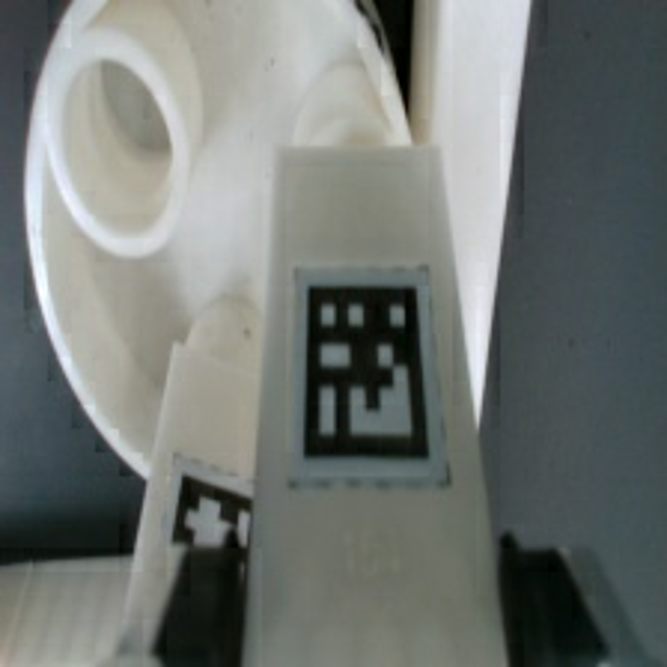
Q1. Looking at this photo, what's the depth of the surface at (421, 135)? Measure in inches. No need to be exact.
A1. 5

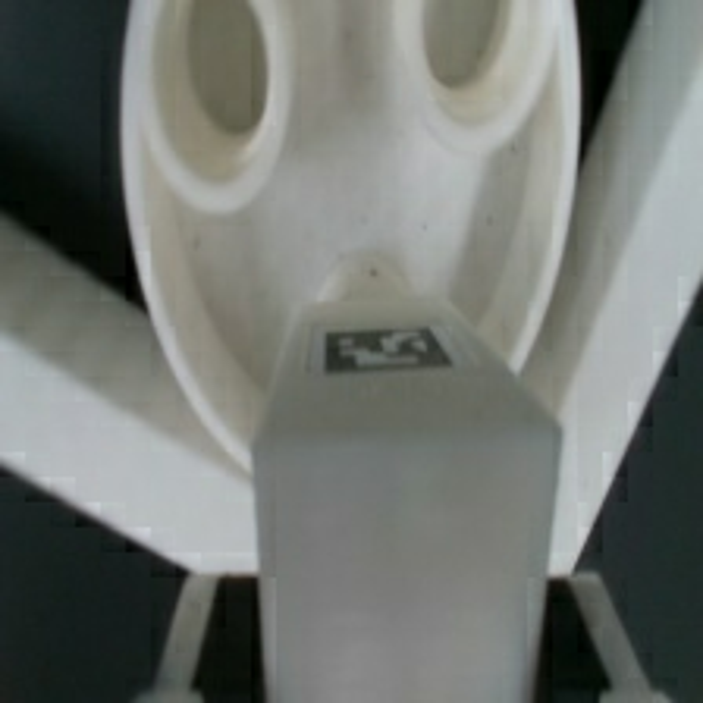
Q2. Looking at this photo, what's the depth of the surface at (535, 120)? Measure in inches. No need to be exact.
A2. 5

